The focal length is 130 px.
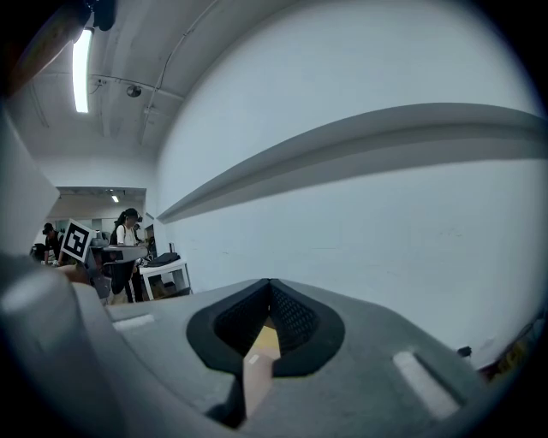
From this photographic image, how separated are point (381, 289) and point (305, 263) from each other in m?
0.347

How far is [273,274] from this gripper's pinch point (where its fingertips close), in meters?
0.629

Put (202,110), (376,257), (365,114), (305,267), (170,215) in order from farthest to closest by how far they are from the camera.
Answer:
(170,215) > (202,110) > (305,267) > (376,257) > (365,114)

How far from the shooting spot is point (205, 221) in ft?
3.425

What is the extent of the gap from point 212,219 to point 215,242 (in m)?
0.187

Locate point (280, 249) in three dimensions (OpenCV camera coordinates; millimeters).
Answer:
(39, 168, 642)

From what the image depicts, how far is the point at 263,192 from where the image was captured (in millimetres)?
677

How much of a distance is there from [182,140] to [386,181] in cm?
154.9

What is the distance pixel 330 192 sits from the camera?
0.491 meters

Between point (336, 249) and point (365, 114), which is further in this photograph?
point (336, 249)

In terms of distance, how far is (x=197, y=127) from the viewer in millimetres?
812

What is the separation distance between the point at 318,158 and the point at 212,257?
107.4cm

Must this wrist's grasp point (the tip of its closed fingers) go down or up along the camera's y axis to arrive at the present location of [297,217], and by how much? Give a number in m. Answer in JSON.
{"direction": "up", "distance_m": 0.047}

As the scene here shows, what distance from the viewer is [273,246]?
0.665 meters

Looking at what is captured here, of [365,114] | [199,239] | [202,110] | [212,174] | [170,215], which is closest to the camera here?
[365,114]

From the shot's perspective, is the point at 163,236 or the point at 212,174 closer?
the point at 212,174

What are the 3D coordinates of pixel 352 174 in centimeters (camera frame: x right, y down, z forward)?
(30.5, -15.9, 43.7)

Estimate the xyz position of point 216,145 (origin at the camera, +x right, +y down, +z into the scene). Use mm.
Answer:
(-323, -404, 651)

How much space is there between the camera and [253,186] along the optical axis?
2.340ft

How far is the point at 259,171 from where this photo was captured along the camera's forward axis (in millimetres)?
679

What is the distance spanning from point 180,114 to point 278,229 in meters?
1.838

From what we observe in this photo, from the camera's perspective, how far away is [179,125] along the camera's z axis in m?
1.108

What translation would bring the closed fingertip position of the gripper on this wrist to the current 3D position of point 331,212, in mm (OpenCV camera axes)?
(245, -68, 387)

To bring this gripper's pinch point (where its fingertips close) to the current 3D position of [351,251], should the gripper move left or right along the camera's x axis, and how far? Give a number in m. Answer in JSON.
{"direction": "right", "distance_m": 0.318}

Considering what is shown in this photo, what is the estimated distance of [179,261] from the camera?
143.9cm

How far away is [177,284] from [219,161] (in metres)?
2.174

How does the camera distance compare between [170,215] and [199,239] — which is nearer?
[199,239]
